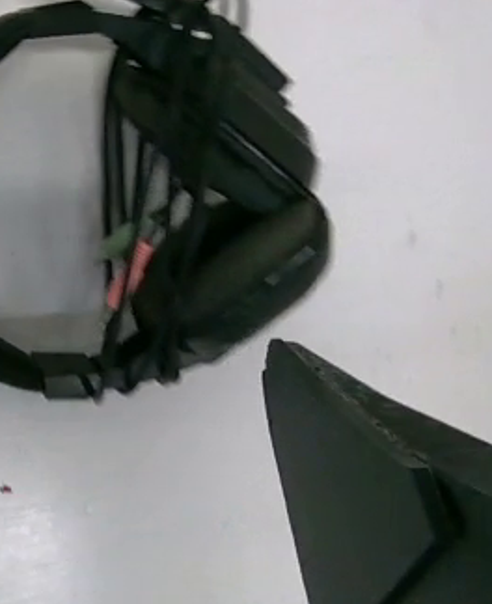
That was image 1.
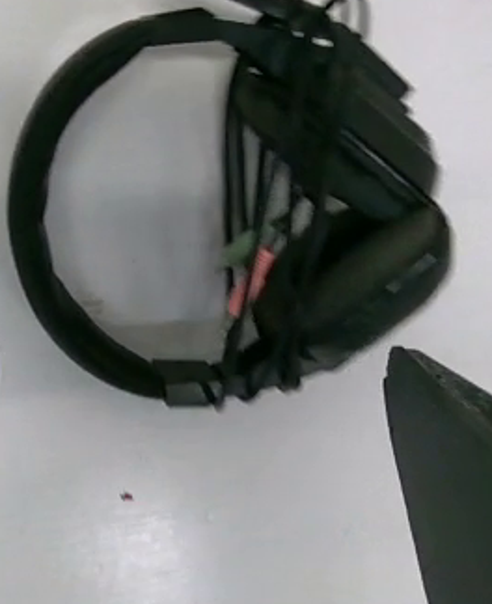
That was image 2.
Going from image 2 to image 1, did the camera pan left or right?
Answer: right
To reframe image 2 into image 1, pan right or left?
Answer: right
